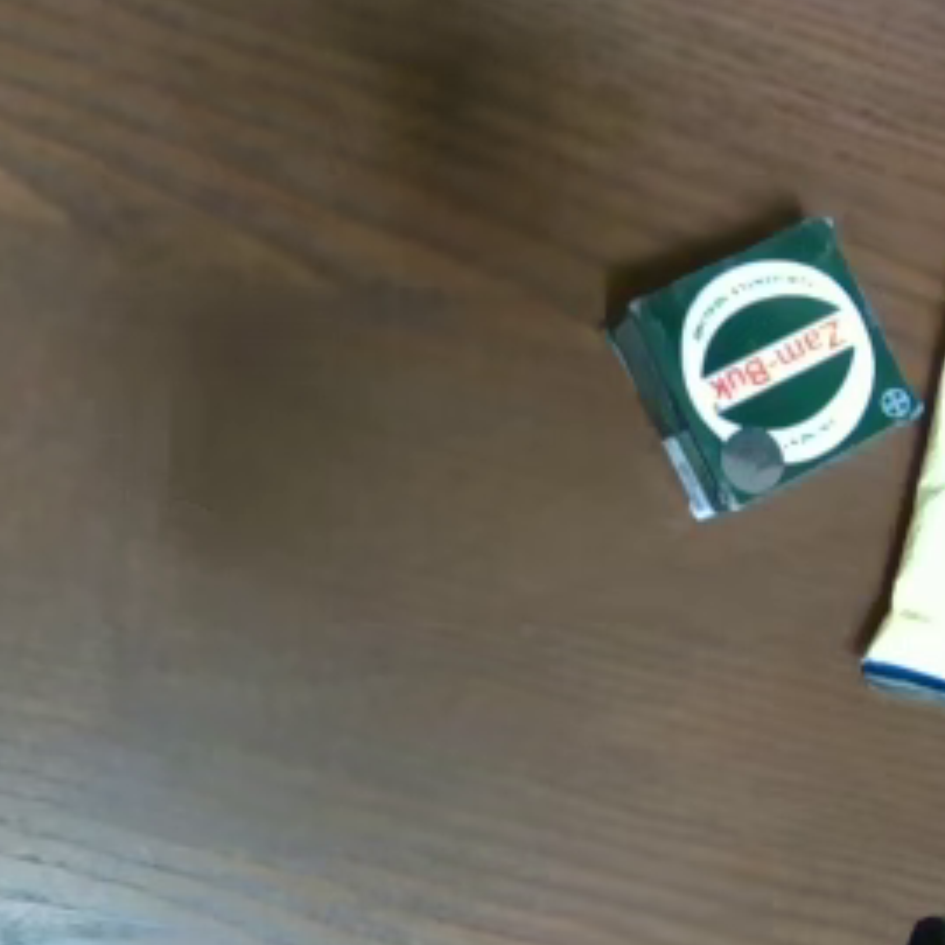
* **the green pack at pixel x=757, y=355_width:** 7 cm
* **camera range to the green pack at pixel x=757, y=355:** 30 cm
